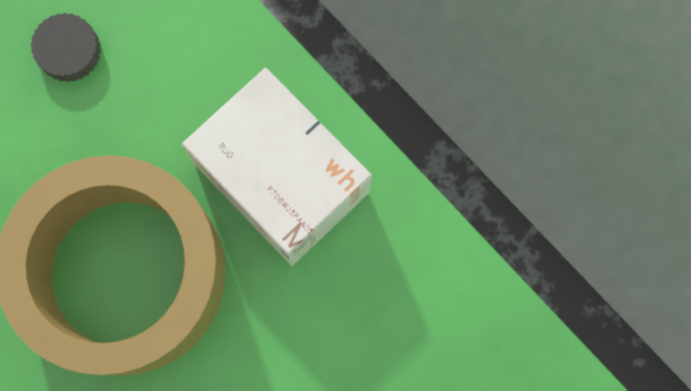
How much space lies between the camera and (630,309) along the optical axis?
1438 mm

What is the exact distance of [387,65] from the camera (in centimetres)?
153.5

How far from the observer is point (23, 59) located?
0.575 meters

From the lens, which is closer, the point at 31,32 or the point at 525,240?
the point at 31,32

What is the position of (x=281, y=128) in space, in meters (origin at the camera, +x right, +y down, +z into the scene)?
(-0.031, -0.033, 0.518)

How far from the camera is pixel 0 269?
1.663ft

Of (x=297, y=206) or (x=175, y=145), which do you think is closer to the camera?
(x=297, y=206)

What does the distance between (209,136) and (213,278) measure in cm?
6.9

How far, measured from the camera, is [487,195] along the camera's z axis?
1.529 metres

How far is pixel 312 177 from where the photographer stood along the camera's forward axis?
1.686 feet

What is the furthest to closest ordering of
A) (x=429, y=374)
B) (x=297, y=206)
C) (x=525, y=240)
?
1. (x=525, y=240)
2. (x=429, y=374)
3. (x=297, y=206)

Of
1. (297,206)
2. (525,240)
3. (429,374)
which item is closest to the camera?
(297,206)

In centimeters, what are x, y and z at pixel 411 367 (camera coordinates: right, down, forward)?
(3.4, 8.9, 54.8)

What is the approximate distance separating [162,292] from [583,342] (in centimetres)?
104.5

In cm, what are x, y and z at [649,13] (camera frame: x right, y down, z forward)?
(23.1, -13.8, 80.6)

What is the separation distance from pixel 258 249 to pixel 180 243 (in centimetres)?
4.1

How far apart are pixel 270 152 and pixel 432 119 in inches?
41.32

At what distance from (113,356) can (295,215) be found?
0.108 m

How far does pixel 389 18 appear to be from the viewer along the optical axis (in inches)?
53.40

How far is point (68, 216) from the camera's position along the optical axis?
54.1cm

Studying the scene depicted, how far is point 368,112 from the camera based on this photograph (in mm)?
1550

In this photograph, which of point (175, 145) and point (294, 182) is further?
point (175, 145)

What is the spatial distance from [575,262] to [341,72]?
43.5cm
